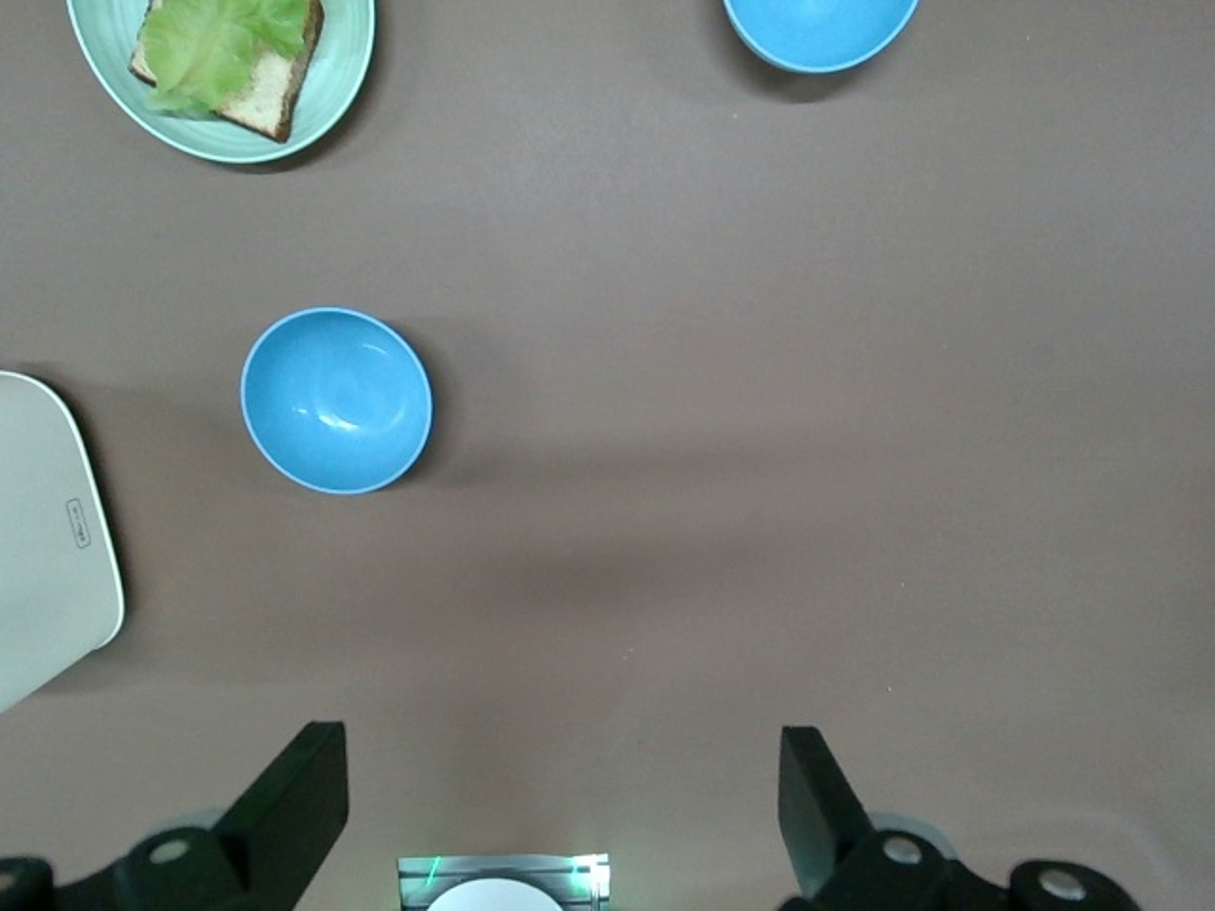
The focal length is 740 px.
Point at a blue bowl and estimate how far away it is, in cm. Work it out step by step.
Location: (335, 390)
Endpoints: (242, 400), (431, 400)
Apparent size = 431 - 242 = 189 px
Actual size ≈ 13.2 cm
Distance from the camera = focal length · actual size / apparent size = 740 · 13.2 / 189 = 51.7 cm
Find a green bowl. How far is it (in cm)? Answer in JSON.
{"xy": [234, 143], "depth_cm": 51.7}
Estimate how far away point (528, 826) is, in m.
0.679
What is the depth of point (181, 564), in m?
0.608
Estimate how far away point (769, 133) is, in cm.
53.7
